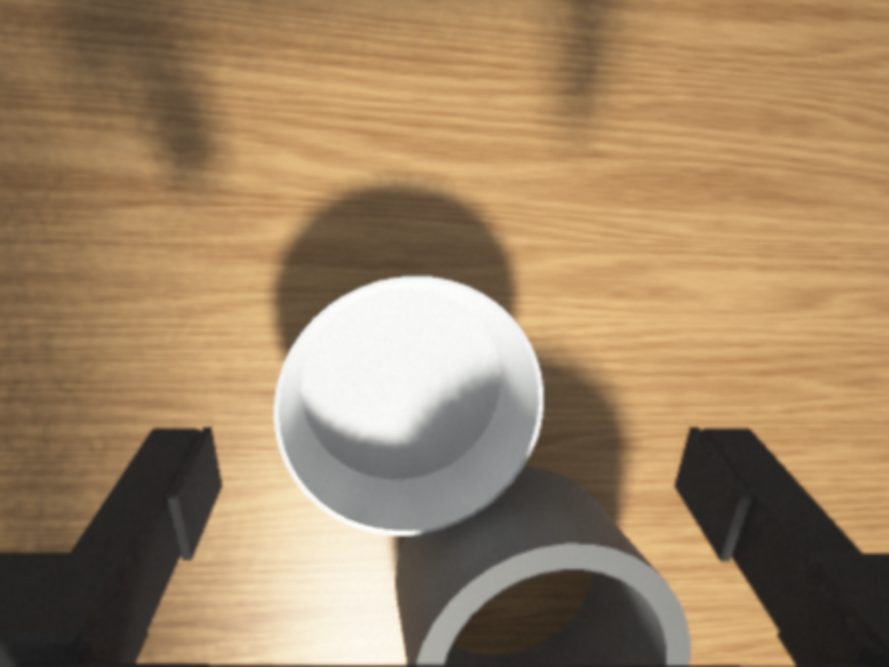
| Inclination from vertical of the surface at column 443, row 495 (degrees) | 15 |
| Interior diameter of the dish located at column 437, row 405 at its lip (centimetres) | 8.5 |
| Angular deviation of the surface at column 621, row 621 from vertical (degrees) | 0 |
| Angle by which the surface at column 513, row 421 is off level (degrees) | 75 |
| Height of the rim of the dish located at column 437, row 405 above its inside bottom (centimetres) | 2.3 |
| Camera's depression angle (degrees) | 71 |
